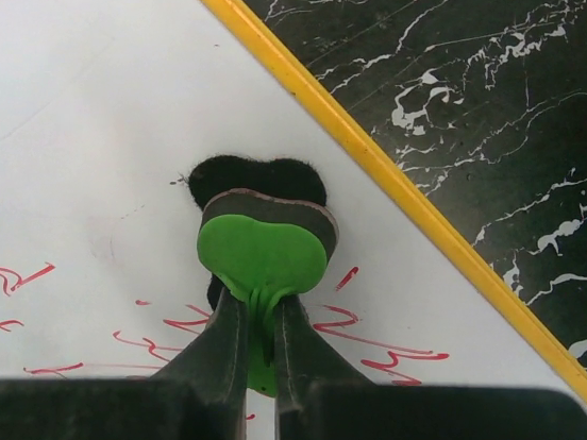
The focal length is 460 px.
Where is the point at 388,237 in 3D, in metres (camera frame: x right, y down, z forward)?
(0.029, 0.005, 0.141)

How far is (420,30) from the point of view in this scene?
1.003 feet

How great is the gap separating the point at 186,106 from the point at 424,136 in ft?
0.70

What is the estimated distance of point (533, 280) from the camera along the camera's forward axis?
29.5cm

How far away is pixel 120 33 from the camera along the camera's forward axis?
0.12m

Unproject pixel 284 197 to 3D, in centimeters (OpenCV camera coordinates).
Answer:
(-0.3, -0.7, 13.4)

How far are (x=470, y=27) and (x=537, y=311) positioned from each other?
0.608 ft

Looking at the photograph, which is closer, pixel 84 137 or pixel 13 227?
pixel 84 137

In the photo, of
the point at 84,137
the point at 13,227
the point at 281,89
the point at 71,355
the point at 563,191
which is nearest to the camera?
the point at 281,89

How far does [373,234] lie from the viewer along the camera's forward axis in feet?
0.46

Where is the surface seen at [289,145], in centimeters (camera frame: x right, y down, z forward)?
(-0.1, -2.0, 12.4)

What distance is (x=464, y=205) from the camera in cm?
30.1

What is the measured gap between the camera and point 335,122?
0.12 metres

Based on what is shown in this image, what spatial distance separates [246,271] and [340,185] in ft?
0.12

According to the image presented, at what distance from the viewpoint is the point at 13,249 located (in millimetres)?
177

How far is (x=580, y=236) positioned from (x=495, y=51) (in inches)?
5.01

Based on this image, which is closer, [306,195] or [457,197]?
[306,195]

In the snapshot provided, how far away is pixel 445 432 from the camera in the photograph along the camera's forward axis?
0.106ft

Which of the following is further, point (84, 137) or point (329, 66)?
point (329, 66)

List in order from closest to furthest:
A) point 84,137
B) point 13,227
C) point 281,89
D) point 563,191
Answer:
point 281,89 → point 84,137 → point 13,227 → point 563,191

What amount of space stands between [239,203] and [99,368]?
0.456 feet

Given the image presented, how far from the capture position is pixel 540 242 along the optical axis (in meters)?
0.29

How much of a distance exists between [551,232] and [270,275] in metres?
0.24
